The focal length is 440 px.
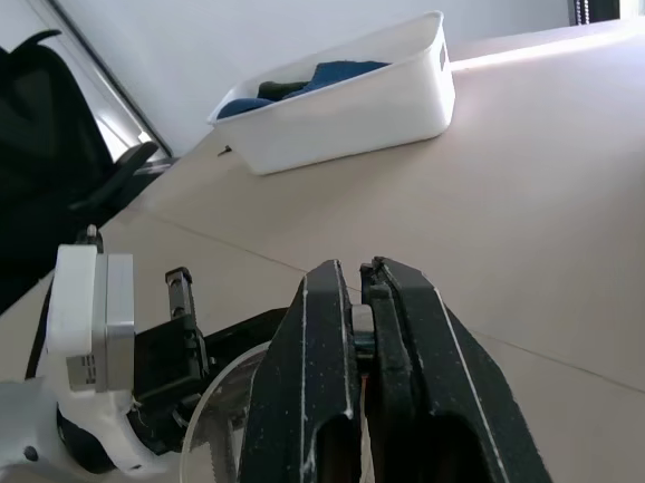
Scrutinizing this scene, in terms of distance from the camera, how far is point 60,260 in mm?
153

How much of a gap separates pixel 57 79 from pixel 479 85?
2.764 feet

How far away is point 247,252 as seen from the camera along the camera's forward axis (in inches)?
16.33

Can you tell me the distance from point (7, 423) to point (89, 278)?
0.099 m

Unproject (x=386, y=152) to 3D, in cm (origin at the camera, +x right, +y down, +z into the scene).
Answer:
(6.1, -8.6, 42.6)

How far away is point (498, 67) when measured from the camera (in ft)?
1.466

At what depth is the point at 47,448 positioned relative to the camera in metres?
0.188

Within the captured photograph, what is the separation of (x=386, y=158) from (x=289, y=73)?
0.542 ft

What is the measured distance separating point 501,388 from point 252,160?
17.69 inches

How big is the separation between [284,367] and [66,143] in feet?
3.506

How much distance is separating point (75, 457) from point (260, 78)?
43.0 centimetres

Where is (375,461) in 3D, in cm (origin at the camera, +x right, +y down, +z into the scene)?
(0.8, 3.2, 6.3)

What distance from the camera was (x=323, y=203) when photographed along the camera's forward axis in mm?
414

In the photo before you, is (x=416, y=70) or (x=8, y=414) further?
(x=416, y=70)

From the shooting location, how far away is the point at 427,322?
0.068 meters

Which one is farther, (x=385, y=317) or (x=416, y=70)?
(x=416, y=70)

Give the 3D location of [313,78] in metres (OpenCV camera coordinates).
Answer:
(-0.010, -0.167, 0.452)

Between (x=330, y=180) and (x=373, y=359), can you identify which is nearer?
(x=373, y=359)

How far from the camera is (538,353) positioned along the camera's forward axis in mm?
221

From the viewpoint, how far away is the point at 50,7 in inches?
45.41

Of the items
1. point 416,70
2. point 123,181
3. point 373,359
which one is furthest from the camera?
point 123,181

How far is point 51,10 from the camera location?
3.801 ft

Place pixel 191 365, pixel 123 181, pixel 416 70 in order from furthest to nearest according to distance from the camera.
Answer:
pixel 123 181, pixel 416 70, pixel 191 365
